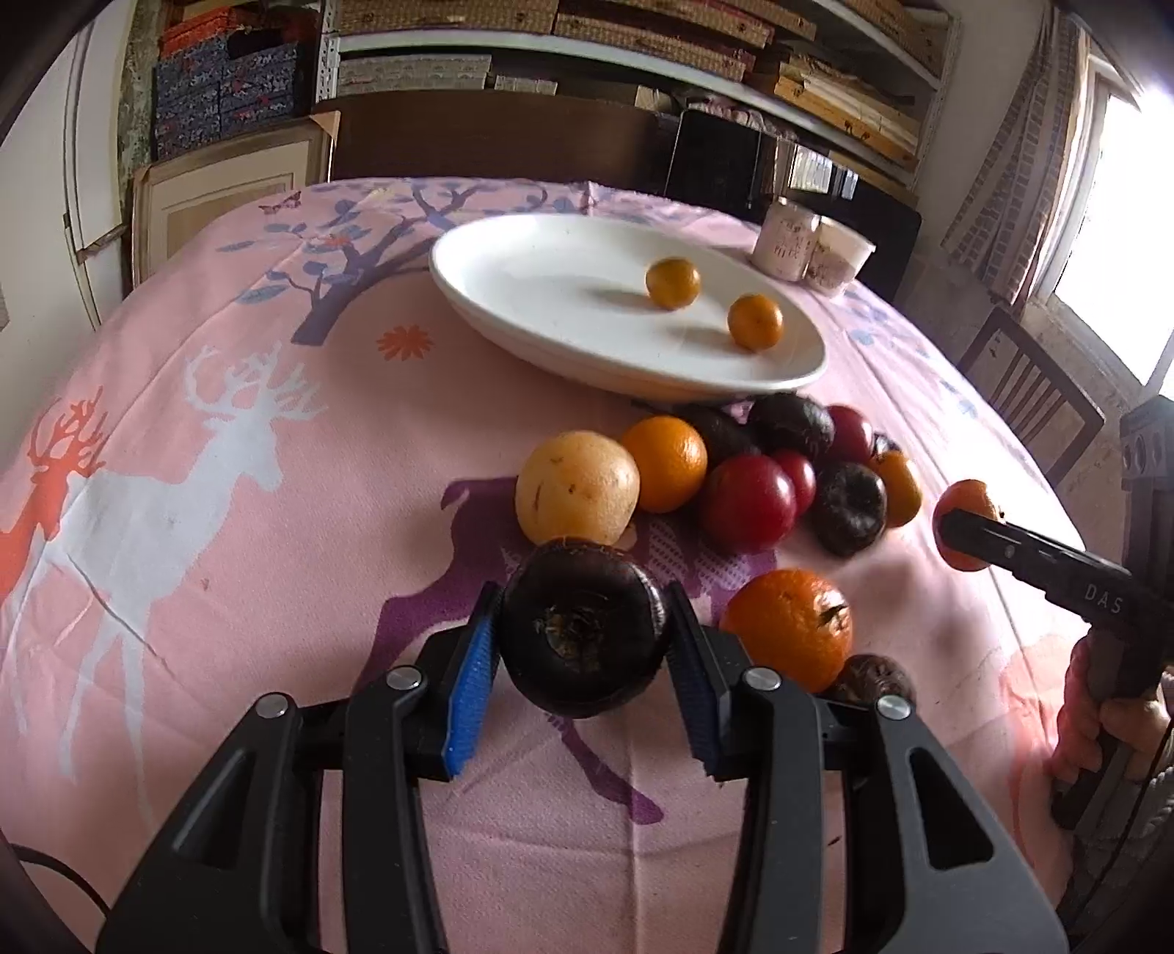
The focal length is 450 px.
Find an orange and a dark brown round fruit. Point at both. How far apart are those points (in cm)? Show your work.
Orange: pixel (789, 632), depth ≈ 11.5 cm
Dark brown round fruit: pixel (583, 635), depth ≈ 10.0 cm
Offset across the image ≈ 6.0 cm
Depth offset = 11.5 − 10.0 = 1.5 cm
Total distance = √(offset across the image² + depth offset²) = √(6.0² + 1.5²) = 6.2 cm
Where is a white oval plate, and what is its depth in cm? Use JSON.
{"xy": [543, 309], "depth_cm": 26.1}
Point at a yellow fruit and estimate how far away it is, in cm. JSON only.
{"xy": [576, 497], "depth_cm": 13.7}
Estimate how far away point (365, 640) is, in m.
0.12
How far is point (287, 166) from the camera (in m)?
0.71
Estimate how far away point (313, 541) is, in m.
0.14
